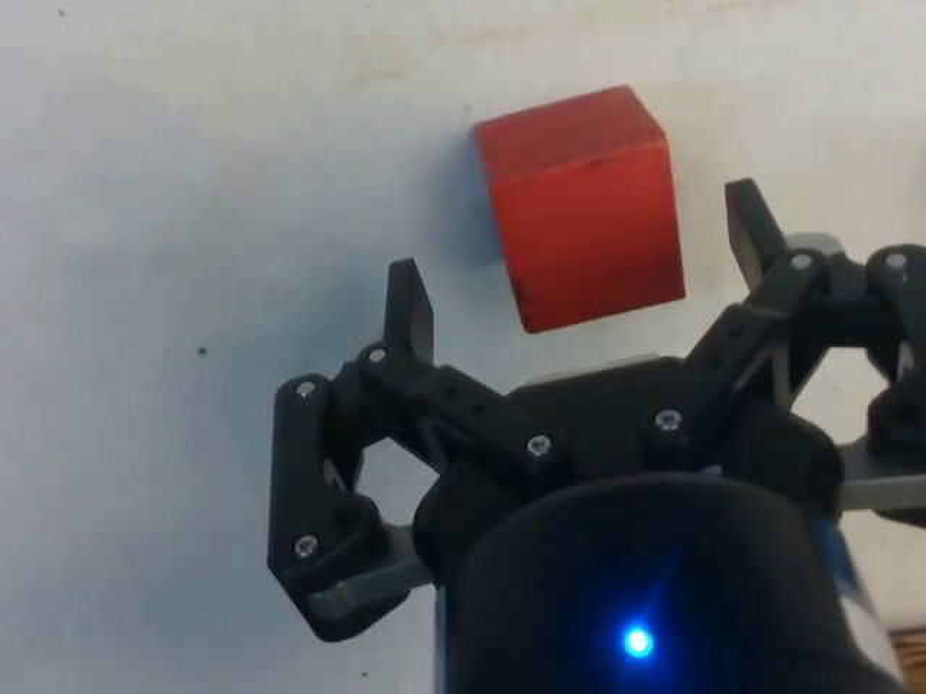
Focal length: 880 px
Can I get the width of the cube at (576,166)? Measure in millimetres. About 47 millimetres.
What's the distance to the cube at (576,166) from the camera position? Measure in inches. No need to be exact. About 9 inches.
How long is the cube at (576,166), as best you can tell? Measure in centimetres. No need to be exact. About 7 centimetres.
